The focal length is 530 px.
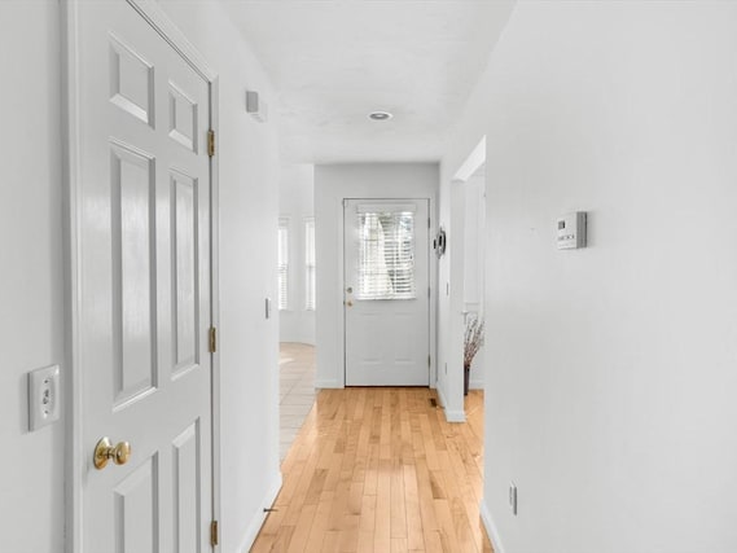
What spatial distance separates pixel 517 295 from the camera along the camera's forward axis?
2.16 m

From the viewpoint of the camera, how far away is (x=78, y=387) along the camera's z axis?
1141 millimetres

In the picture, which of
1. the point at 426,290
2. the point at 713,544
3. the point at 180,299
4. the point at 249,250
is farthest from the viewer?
the point at 426,290

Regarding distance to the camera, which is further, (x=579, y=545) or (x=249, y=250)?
(x=249, y=250)

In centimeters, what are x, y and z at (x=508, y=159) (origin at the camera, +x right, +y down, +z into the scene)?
(63, -52, 236)

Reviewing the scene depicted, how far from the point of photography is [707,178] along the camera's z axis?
846 mm

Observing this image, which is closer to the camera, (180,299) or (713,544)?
(713,544)

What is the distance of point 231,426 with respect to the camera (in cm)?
233

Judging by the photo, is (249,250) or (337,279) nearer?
(249,250)

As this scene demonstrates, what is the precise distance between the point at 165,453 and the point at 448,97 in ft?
8.89

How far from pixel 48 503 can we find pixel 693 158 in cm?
137

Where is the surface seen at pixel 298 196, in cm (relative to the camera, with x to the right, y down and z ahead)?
(-125, -144, 957)

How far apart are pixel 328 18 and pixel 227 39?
440mm

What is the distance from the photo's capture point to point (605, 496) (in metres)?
1.28

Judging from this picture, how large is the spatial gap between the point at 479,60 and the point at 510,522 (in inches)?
88.6

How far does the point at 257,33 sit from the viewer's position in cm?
245

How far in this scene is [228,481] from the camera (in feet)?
7.48

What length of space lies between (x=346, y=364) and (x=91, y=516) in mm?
4755

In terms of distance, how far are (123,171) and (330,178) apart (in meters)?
4.59

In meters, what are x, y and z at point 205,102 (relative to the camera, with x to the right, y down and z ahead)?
(-0.61, -0.65, 2.02)

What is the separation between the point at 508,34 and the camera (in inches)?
91.3

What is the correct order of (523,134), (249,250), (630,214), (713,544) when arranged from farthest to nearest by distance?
(249,250), (523,134), (630,214), (713,544)

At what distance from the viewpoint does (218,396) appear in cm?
213
